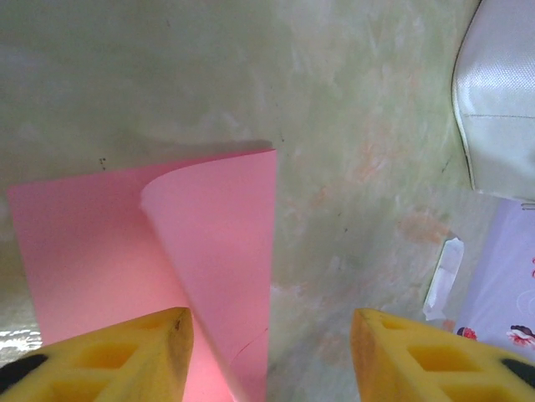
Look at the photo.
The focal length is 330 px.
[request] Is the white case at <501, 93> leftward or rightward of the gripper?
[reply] right
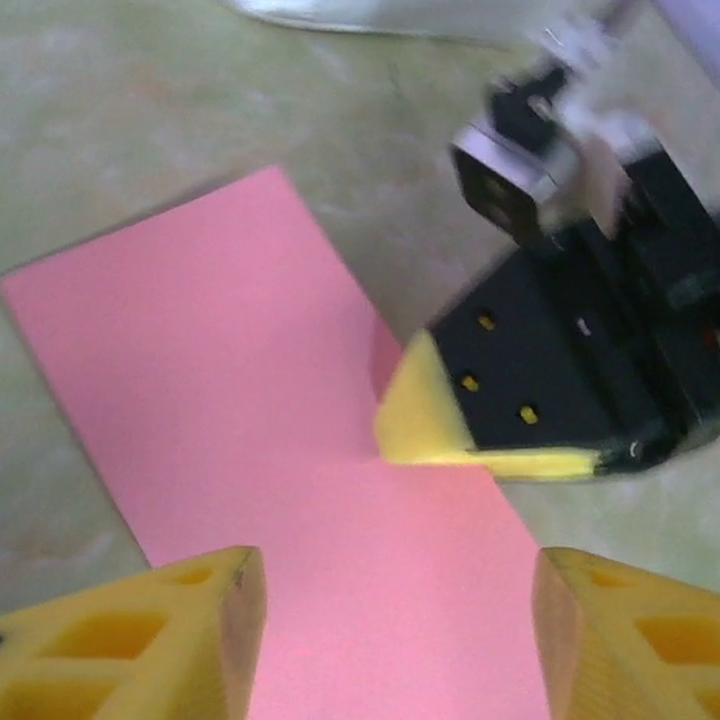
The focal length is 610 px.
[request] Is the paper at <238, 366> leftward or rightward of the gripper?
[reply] left
